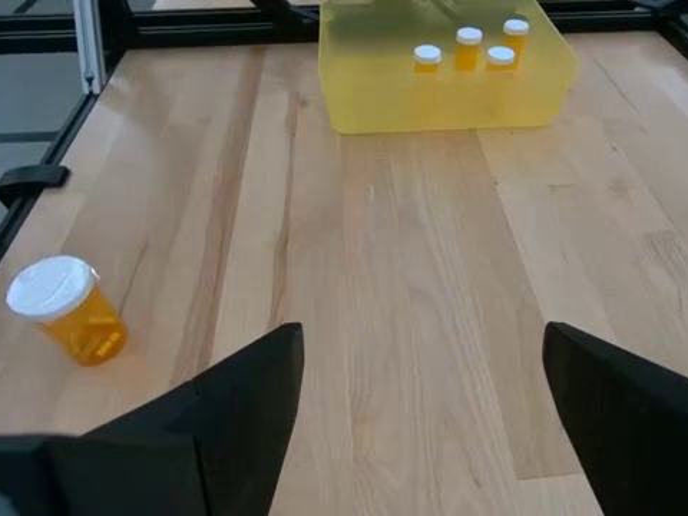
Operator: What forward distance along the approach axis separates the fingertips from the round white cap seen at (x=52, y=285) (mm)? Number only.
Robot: 152
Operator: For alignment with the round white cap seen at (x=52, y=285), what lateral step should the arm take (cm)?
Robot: left by 20.4
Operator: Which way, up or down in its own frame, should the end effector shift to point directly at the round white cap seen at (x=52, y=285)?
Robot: down
